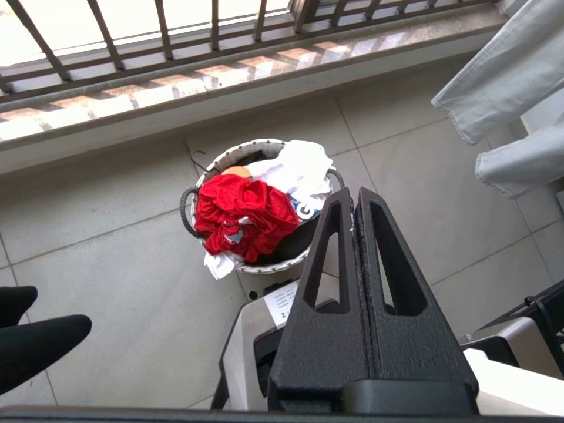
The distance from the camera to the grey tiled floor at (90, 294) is 1.27 m.
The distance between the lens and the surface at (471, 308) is 1.48 m.
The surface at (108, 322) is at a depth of 1.26 m.
